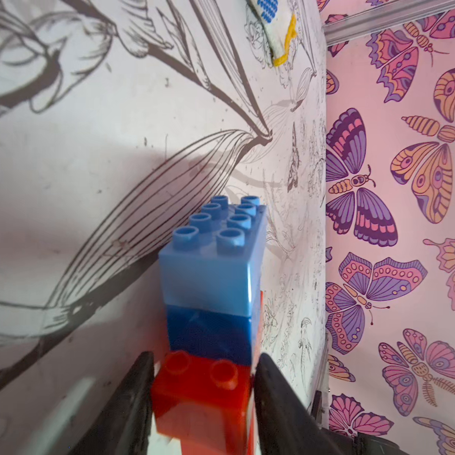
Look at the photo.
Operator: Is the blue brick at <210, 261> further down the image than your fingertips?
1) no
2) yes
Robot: 1) no
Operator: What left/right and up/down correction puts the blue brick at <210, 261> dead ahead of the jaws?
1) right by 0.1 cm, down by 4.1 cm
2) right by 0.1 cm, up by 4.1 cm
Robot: 2) right by 0.1 cm, up by 4.1 cm
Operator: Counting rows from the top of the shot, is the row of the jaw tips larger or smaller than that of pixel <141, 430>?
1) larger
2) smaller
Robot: 2) smaller
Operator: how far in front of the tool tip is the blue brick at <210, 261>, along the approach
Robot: 0.5 cm
